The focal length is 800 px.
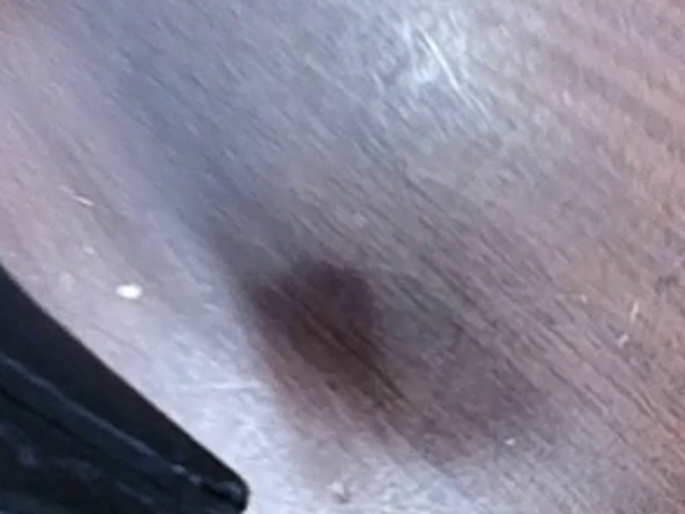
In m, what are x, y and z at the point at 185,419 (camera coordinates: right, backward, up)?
(-0.028, -0.140, -0.029)

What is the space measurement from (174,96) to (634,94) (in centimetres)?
8.7

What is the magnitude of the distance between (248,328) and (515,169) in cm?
5.3

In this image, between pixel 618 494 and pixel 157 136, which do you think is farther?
pixel 157 136

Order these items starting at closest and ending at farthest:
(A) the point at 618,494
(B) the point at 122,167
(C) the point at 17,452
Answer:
(C) the point at 17,452, (A) the point at 618,494, (B) the point at 122,167

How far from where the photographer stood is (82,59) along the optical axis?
0.547 ft

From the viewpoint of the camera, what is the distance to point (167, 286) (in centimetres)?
14.6

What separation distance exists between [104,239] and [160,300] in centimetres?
2.0

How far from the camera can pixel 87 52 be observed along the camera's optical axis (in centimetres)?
16.7

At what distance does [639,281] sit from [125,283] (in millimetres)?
95

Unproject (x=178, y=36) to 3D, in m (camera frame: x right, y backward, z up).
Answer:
(-0.033, -0.155, 0.045)

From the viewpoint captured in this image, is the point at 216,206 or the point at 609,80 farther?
the point at 216,206

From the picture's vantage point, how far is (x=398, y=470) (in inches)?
4.72

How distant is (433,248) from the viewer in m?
0.123

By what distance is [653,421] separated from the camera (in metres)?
0.104

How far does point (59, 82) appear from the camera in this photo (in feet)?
0.556

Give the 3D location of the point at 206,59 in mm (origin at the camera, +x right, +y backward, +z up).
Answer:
(-26, -150, 38)

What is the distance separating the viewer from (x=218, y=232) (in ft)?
0.466

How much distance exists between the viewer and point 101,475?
0.226 ft

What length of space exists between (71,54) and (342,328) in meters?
0.094

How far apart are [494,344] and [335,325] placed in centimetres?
2.7

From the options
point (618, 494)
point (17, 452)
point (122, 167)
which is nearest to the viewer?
point (17, 452)

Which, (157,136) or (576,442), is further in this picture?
(157,136)
